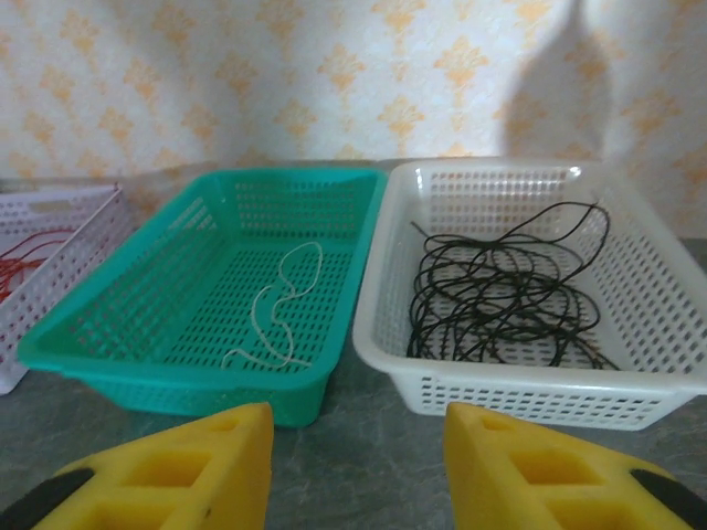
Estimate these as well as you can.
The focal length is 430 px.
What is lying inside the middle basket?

A thin white cord

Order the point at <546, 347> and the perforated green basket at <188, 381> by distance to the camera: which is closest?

the perforated green basket at <188, 381>

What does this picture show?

Three plastic baskets holding red, white and black cords sit on a dark grey surface against a patterned wall, with two yellow gripper fingers in the foreground.

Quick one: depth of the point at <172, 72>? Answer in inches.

22.7 inches

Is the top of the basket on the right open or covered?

Open

